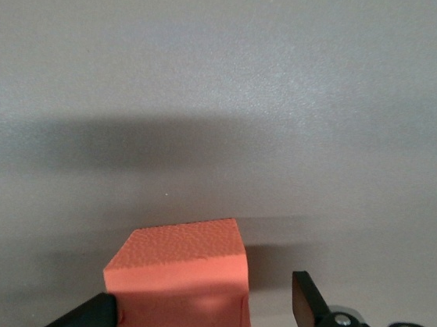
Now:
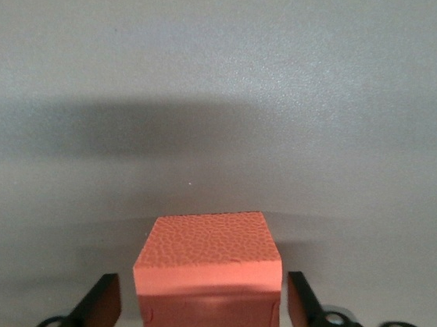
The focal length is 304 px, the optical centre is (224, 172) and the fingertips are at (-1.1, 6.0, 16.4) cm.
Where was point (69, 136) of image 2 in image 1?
[46, 154]
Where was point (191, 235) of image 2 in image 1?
[164, 240]
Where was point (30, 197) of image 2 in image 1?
[10, 214]
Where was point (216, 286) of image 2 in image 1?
[185, 284]
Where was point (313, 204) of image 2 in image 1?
[287, 209]
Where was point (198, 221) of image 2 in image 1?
[172, 229]
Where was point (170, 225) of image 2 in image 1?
[145, 234]
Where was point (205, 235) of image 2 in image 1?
[177, 240]
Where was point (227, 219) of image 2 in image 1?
[201, 226]
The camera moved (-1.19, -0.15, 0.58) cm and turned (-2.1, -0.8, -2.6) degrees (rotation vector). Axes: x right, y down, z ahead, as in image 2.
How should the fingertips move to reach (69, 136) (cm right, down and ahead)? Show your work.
Same point in image 1: (46, 154)
Lens distortion: small
Corrected for the turn = (46, 154) rotated by (2.1, 0.8, 2.6) degrees = (52, 135)
Disparity in x = 52 - 69 = -17 px
Pixels from centre = 52 - 224 = -172 px
Depth = (focal length * move right - pixels from centre * move ahead) / disparity = (304 * (-1.19) - (-172) * 0.58) / (-17) = (-361.76 - (-99.76)) / (-17) = -262 / (-17) = 15.4 cm
Right of the camera = (x - centre x) * depth / focal length = (69 - 224) * 15.4 / 304 = -7.9 cm
Down from the camera = (y - centre y) * depth / focal length = (136 - 172) * 15.4 / 304 = -1.8 cm
From the fingertips = (right, down, depth) - fingertips = (-7.9, -1.8, 15.4) - (-1.1, 6.0, 16.4) = (-6.8, -7.8, -1.0) cm
Between the fingers? no
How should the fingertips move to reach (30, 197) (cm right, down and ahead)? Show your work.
Same point in image 1: (10, 214)
Lens distortion: small, but the point shifts too little to triangulate reliably
Depth by eye ~ 16.8 cm
Right of the camera ~ -10.9 cm
Down from the camera ~ 1.4 cm
From the fingertips = (right, down, depth) - fingertips = (-10.9, 1.4, 16.8) - (-1.1, 6.0, 16.4) = (-9.8, -4.6, 0.4) cm
Between the fingers? no
